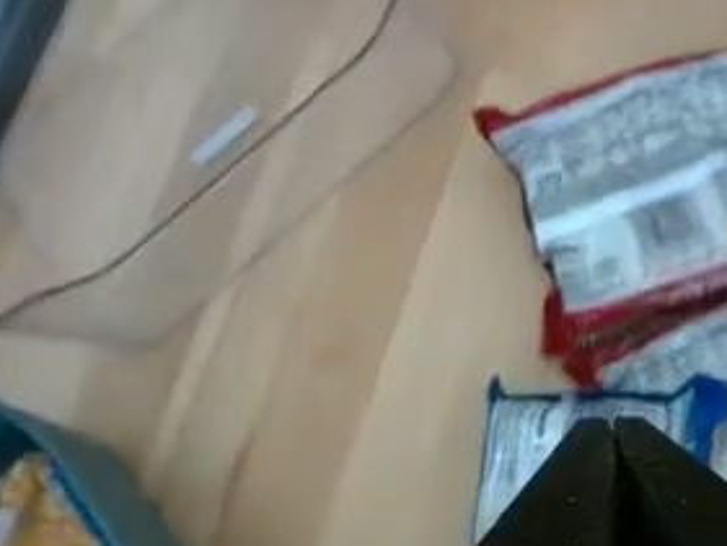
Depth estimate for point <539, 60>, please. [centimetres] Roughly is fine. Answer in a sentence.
Measured from the camera, point <539, 60> is 42 centimetres away.

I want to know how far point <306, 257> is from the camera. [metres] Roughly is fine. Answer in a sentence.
The range from the camera to point <306, 257> is 0.43 metres.

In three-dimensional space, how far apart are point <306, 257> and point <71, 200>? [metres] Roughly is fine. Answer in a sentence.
Taking depth into account, point <306, 257> and point <71, 200> are 0.13 metres apart.

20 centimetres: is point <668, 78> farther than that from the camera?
yes

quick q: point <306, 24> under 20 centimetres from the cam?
no

